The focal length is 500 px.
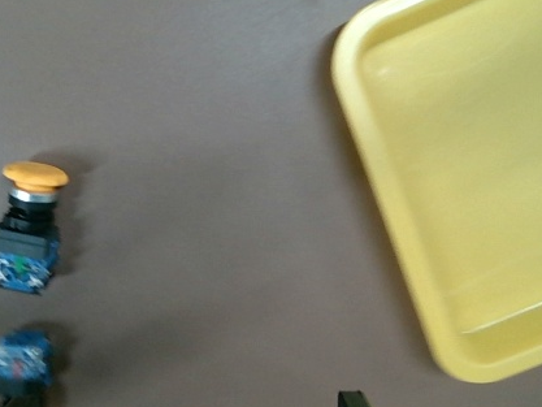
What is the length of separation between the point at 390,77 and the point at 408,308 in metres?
0.161

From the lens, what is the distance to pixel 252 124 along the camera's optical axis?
332 mm

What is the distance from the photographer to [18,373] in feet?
1.040

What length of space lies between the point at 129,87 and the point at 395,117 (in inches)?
6.90

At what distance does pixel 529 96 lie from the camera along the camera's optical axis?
350mm

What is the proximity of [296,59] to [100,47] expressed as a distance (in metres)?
0.125

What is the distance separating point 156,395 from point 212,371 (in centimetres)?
4.6

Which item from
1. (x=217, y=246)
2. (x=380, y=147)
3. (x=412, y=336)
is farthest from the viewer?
(x=412, y=336)

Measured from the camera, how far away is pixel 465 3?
0.329 m

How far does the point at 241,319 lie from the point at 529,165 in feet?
0.736

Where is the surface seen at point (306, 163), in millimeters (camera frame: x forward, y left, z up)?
(340, -23, 27)

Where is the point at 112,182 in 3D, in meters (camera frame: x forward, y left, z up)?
(0.330, 0.106, 0.014)

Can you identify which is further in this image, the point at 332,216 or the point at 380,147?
the point at 332,216

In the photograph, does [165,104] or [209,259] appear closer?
[165,104]

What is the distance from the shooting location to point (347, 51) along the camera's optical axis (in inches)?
11.92

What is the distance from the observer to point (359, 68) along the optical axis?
1.009 ft

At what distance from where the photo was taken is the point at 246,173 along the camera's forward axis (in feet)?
1.107

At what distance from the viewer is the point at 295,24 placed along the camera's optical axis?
1.062 ft

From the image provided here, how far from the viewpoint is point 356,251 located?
355 mm

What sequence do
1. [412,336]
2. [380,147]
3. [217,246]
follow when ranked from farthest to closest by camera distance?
[412,336], [217,246], [380,147]

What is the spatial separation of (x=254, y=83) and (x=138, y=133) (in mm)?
82

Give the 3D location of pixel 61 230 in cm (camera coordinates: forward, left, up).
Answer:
(33.2, 14.3, -1.9)
